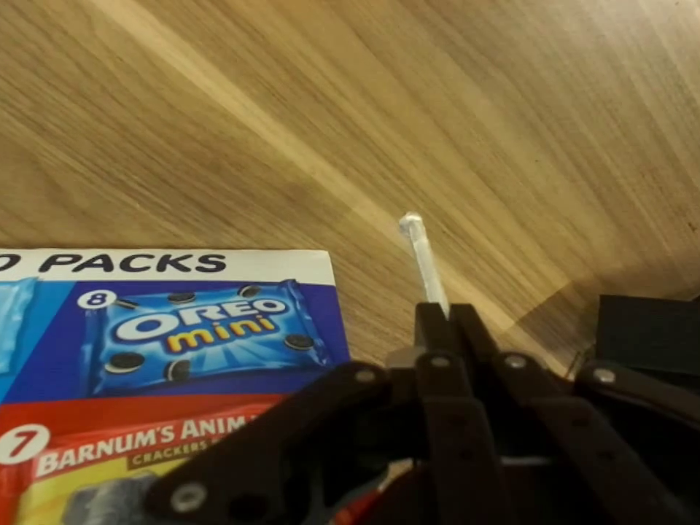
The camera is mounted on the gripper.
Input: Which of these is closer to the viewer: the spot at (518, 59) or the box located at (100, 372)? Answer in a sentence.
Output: Depth-wise, of the spot at (518, 59) and the box located at (100, 372), the nearer is the box located at (100, 372).
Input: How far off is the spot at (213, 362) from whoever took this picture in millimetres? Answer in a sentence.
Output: The distance from the camera to the spot at (213, 362) is 203 millimeters.
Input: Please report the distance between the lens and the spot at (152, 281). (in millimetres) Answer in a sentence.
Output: Along the camera's viewing axis, the spot at (152, 281) is 252 millimeters out.
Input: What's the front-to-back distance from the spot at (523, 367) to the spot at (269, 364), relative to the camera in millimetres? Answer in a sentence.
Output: Relative to the spot at (523, 367), the spot at (269, 364) is further back by 78 millimeters.
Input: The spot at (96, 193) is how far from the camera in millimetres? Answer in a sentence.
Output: Seen from the camera, the spot at (96, 193) lies at a depth of 268 millimeters.
